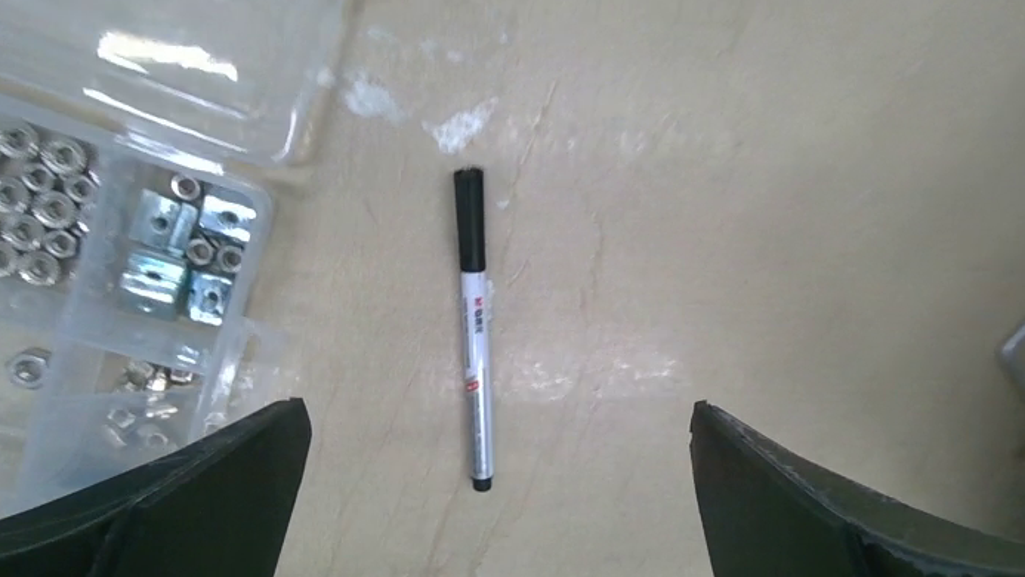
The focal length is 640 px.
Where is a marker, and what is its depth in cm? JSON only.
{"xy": [469, 179], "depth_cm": 25.1}
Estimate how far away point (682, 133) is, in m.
0.273
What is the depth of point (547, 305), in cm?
27.9
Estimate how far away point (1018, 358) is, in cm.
34.2
